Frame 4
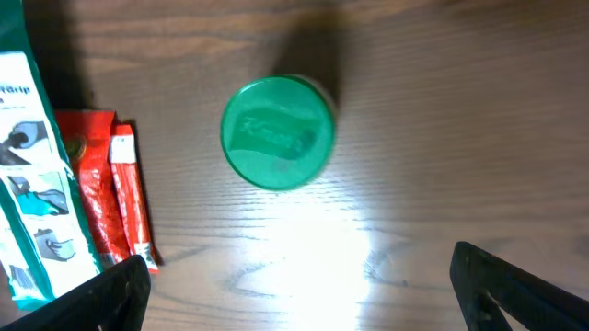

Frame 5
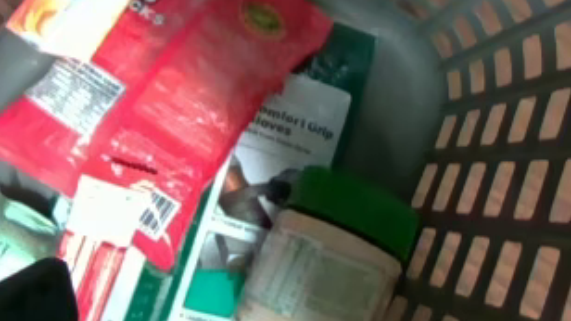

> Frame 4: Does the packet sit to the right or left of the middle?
left
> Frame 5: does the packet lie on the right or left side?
left
